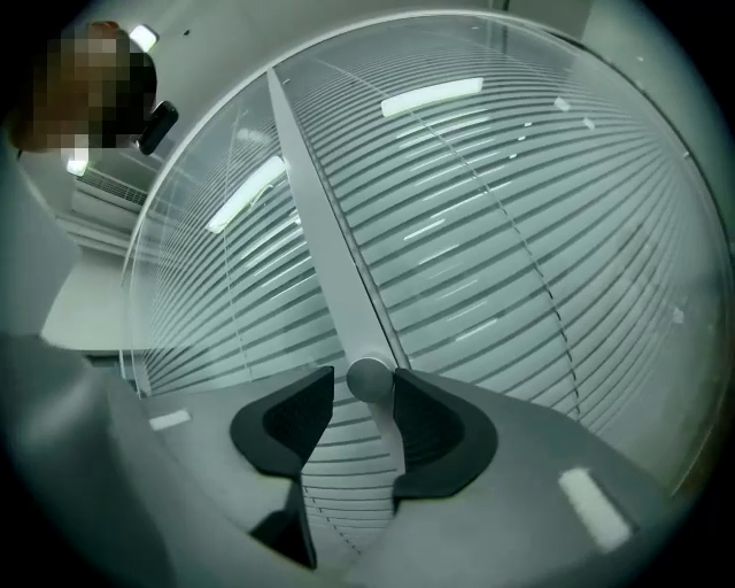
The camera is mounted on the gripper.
(1) Farther one, the small round knob at pixel (370, 378) or pixel (388, 237)? Answer in a sentence.
Solution: Comparing pixel (388, 237) and the small round knob at pixel (370, 378), the more distant object is pixel (388, 237).
(2) What depth does the camera see pixel (316, 302) at? In centimetres, please. A rough figure will do. Tell me briefly.
Solution: From the lens, pixel (316, 302) is about 17 cm away.
(3) Which has the lower depth value, pixel (237, 239) or pixel (397, 319)? Answer in a sentence.
Solution: Checking pixel (237, 239) against pixel (397, 319), the one with less depth is pixel (397, 319).
(4) Measure how far the small round knob at pixel (370, 378) and pixel (355, 322) are from each other. In centimetres, please. A rough figure will do. Answer in a sentence.
Solution: From the small round knob at pixel (370, 378) to pixel (355, 322) it is 4 cm.
(5) Of the two, pixel (386, 183) and pixel (284, 275), which one is farther back? Answer in a sentence.
Solution: Of pixel (386, 183) and pixel (284, 275), the more remote from the camera is pixel (284, 275).
